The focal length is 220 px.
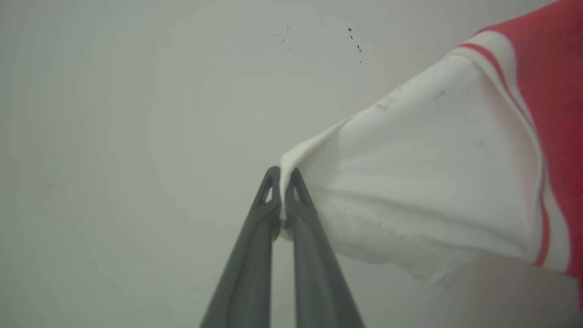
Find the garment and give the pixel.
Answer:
(432,172)

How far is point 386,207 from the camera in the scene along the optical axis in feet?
0.403

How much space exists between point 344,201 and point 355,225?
0.049ft

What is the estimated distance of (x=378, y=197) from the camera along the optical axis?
12.3cm

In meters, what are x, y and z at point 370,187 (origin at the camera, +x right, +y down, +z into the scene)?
(0.044, 0.016, 0.123)

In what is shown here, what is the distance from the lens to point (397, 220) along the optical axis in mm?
123

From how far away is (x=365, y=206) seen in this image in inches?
4.84

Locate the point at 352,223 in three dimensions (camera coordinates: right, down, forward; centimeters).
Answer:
(3.4, 3.7, 12.3)

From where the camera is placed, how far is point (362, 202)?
0.123 metres

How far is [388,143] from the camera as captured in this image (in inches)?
4.86

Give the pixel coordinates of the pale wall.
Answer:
(137, 114)

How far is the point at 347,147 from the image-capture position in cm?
12.2

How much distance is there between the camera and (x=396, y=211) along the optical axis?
0.123 m
